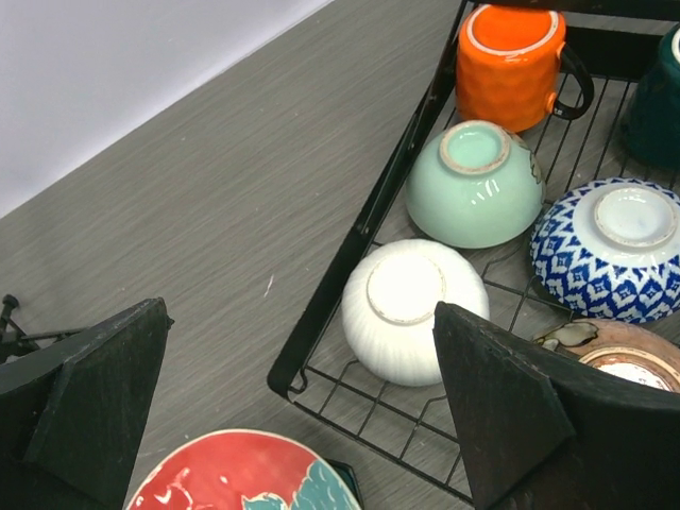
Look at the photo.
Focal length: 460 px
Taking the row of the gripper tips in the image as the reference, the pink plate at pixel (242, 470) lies below it.
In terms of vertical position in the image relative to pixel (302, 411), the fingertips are further up.
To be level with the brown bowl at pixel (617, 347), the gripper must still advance 5cm.
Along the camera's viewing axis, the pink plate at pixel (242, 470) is 36cm out.
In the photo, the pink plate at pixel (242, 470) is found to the left of the gripper.
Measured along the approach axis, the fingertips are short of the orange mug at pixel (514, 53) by 27cm.
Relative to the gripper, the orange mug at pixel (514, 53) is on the right.
